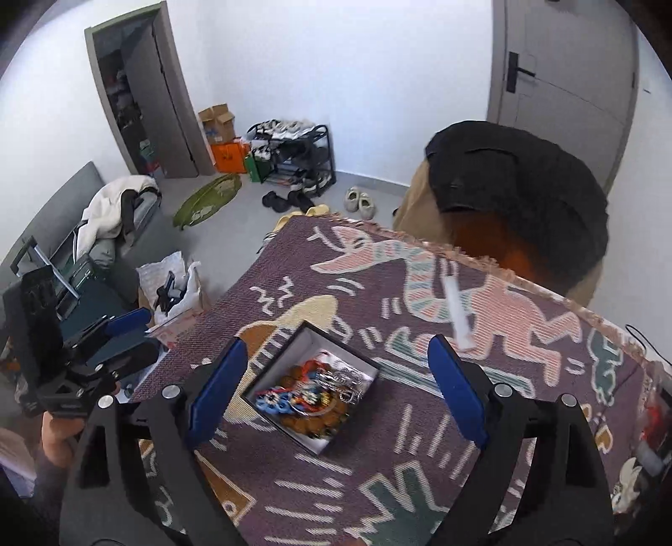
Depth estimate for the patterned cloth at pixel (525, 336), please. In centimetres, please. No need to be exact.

30

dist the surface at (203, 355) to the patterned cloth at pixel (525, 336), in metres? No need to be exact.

0.48

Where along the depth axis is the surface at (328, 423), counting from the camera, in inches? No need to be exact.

9

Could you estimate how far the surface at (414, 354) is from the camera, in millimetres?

310

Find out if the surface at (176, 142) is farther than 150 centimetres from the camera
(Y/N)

Y

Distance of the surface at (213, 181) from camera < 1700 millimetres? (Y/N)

N

